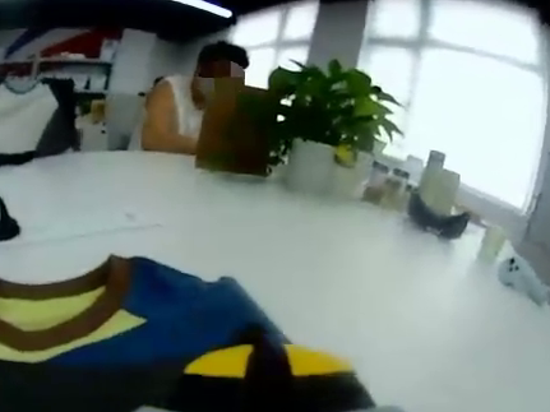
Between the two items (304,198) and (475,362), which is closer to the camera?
(475,362)

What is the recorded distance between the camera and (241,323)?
160 millimetres

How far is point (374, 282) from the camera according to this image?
275 mm

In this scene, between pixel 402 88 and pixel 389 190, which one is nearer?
pixel 389 190

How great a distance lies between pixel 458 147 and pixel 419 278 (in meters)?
1.957

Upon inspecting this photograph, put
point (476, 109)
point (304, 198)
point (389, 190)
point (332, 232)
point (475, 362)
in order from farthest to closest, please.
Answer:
point (476, 109) > point (389, 190) > point (304, 198) > point (332, 232) > point (475, 362)

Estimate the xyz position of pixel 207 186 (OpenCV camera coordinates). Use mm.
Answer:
(-135, -40, 524)

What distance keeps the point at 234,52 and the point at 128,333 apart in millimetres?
1119

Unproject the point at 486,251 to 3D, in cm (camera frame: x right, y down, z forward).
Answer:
(49.0, 9.3, 46.4)

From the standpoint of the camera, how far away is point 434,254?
42.3 centimetres

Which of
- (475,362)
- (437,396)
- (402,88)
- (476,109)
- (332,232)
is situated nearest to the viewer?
(437,396)

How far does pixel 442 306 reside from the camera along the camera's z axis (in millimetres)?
244

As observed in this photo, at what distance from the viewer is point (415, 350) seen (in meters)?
0.171

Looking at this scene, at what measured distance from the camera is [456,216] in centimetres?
54.9

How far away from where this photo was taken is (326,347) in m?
0.165

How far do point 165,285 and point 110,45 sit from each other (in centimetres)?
508.0

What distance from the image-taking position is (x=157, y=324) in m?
0.145

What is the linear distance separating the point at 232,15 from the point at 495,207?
4257 millimetres

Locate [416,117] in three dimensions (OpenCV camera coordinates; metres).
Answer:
(1.182, -0.759, 1.928)

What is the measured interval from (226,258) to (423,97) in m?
2.274

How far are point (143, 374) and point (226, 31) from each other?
4694 mm

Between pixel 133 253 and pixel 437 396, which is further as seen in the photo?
pixel 133 253

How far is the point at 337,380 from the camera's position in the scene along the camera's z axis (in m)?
0.073
